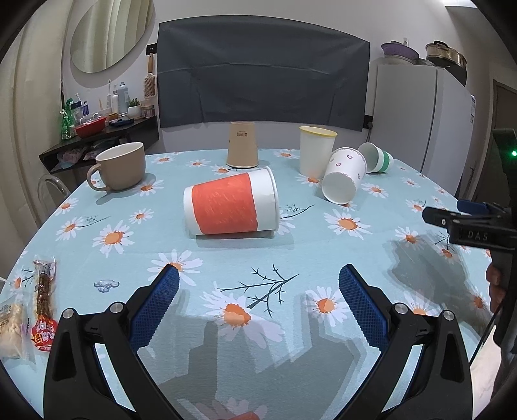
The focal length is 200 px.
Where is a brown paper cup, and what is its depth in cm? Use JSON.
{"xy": [242, 145], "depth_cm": 37.3}
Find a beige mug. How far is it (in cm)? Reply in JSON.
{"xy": [121, 166], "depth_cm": 27.1}
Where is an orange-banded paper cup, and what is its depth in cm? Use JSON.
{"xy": [231, 204], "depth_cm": 18.5}
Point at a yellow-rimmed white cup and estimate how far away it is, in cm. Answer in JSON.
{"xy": [315, 150], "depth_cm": 33.6}
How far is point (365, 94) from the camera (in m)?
0.916
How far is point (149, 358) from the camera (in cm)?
9.7
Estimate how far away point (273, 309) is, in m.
0.145
